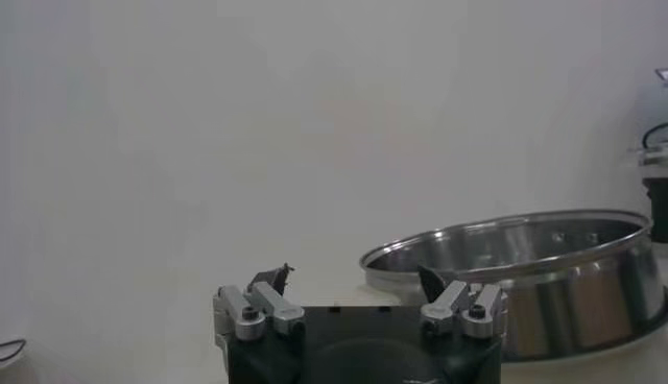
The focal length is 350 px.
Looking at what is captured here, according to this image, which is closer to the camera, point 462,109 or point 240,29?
point 240,29

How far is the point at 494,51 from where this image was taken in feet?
2.678

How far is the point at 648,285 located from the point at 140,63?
73.6cm

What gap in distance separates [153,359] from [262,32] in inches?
25.24

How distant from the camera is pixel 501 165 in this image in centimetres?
83.1

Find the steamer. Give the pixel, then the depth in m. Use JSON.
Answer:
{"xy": [522, 277], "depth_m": 0.236}

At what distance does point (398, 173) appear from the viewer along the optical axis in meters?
0.753

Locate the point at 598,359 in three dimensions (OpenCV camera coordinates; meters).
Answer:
(0.178, 0.109, 0.230)

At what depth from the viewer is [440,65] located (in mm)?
772

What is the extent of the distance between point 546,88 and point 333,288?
0.739 m

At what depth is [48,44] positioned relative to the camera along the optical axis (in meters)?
0.566

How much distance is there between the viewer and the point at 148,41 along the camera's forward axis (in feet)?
1.981

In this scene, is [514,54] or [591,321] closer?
[591,321]

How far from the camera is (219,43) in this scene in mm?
636

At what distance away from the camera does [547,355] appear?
0.765ft

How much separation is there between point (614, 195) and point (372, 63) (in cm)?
75.5

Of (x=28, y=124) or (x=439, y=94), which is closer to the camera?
(x=28, y=124)

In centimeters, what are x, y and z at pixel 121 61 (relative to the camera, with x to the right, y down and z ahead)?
(-37.1, -23.8, 59.5)
